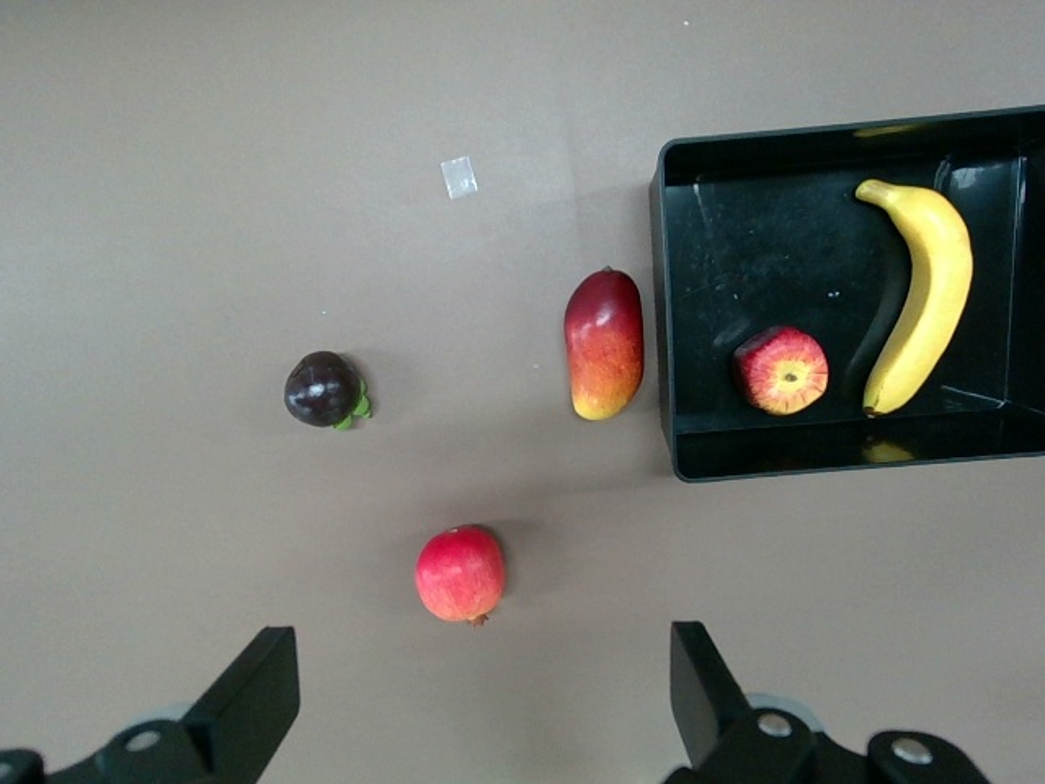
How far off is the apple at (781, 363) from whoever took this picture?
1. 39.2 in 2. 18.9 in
2
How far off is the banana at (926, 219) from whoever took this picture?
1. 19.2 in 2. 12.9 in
1
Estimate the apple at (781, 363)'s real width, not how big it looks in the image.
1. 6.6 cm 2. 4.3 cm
1
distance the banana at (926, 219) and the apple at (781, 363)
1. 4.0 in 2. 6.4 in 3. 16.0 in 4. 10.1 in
2
